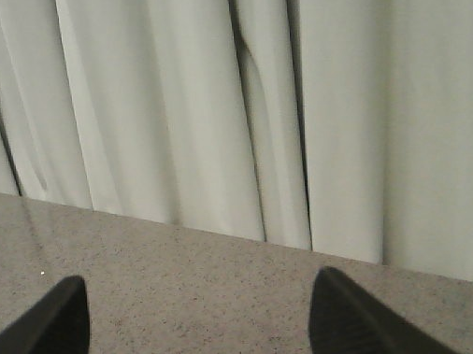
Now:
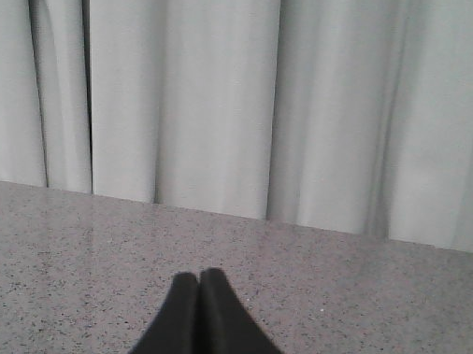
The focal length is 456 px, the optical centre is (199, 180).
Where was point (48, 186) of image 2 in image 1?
[266, 240]
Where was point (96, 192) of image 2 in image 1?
[316, 249]
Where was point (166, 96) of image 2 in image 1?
[393, 145]
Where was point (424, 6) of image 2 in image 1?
out of view
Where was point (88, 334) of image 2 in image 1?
out of view
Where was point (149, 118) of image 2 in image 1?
[373, 173]
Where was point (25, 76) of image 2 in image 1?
[239, 137]
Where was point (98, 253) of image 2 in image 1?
hidden
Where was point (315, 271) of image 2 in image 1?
out of view
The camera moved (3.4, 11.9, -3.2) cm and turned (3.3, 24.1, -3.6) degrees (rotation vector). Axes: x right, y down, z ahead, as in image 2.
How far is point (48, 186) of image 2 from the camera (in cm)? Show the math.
In image 1: (266, 240)
Lens distortion: small
Without the rotation = (266, 240) rotated by (-3.3, -24.1, 3.6) degrees = (65, 268)
Parallax in y = 268 - 186 = 82 px
Pixels from centre = 268 - 180 = 88 px
Depth = (focal length * move down - pixels from centre * move ahead) / parallax = (456 * 11.9 - 88 * (-3.2)) / 82 = (5426.4 - (-281.6)) / 82 = 5708 / 82 = 69.6 cm
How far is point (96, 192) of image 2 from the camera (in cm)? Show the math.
In image 1: (316, 249)
Lens distortion: small
Without the rotation = (316, 249) rotated by (-3.3, -24.1, 3.6) degrees = (116, 276)
Parallax in y = 276 - 192 = 84 px
Pixels from centre = 276 - 180 = 96 px
Depth = (focal length * move down - pixels from centre * move ahead) / parallax = (456 * 11.9 - 96 * (-3.2)) / 84 = (5426.4 - (-307.2)) / 84 = 5733.6 / 84 = 68.3 cm
